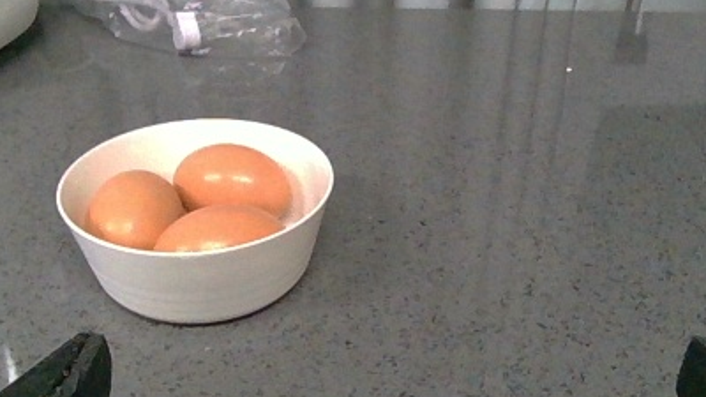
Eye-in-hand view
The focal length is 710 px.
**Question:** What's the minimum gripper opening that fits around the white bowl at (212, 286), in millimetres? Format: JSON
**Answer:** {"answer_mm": 105}

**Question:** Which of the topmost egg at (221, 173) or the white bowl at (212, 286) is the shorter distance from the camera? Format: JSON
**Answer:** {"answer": "white bowl"}

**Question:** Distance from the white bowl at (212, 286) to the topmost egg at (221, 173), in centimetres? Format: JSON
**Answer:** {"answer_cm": 7.3}

